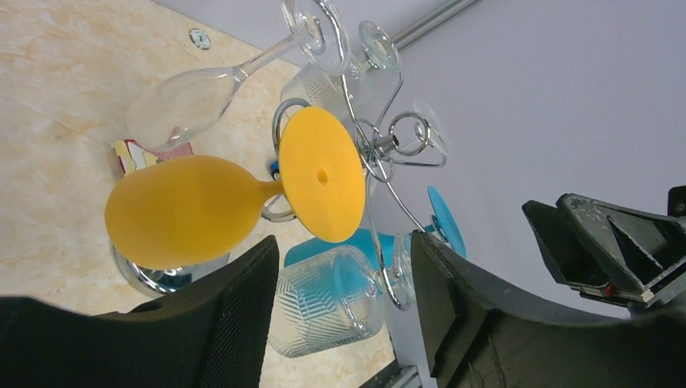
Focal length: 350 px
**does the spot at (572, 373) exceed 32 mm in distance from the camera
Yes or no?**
Yes.

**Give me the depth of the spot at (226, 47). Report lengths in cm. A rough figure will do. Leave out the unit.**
66

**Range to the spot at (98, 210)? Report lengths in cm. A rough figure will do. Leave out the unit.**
40

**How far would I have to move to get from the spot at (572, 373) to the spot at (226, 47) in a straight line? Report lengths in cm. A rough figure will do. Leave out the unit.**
74

